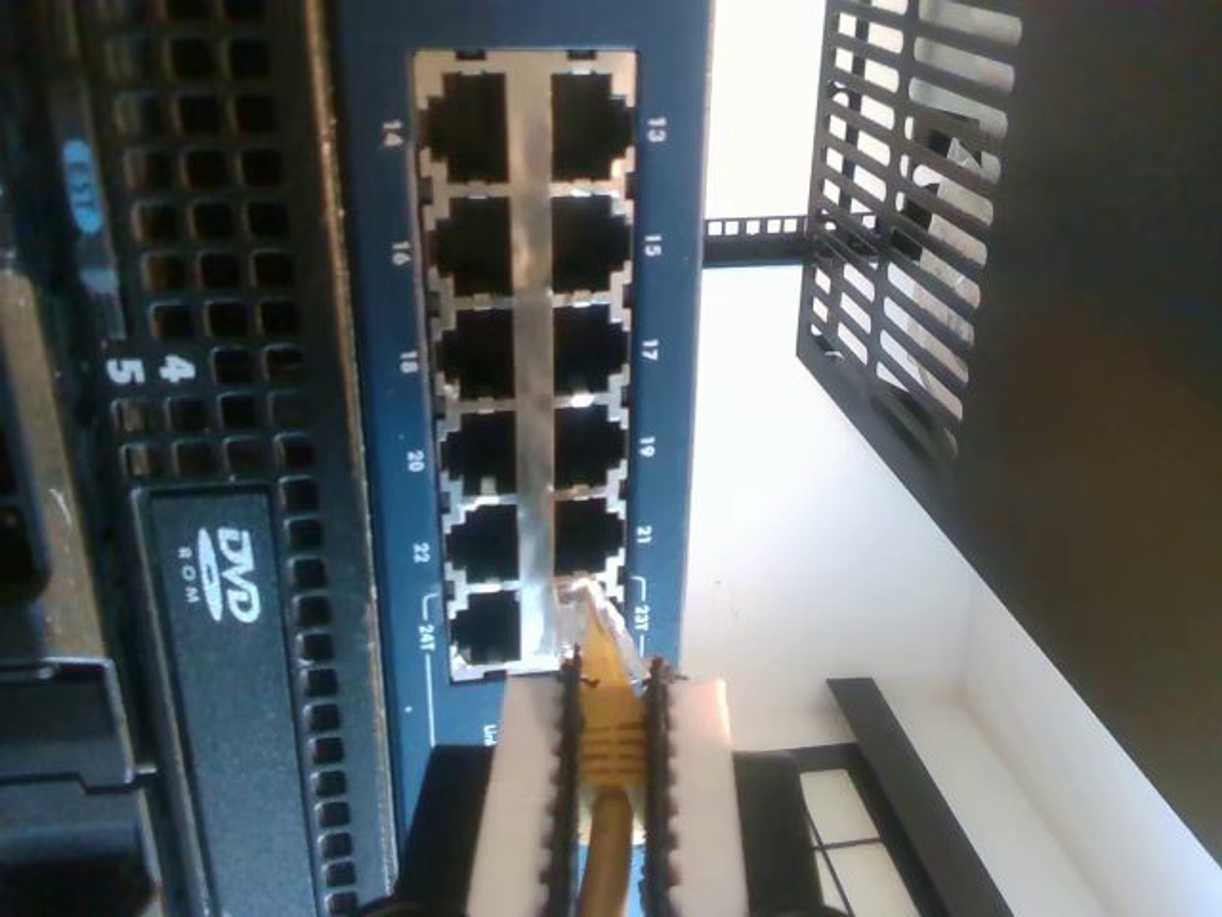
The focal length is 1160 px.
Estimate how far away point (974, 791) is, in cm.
405.3
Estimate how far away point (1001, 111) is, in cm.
38.2
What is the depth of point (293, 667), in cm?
15.3
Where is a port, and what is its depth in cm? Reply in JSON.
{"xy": [592, 123], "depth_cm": 14.1}
